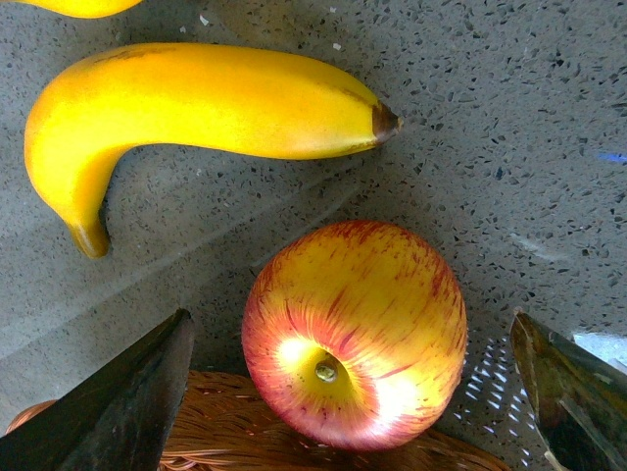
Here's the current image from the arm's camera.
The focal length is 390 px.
Query: If a crop box centered on the longest were slid until it was centered on the apple, would it slide left or right?
Result: Right
Query: Between the apple and the longest, which would min() with key set to pixel x return, the longest or the apple?
Result: The longest
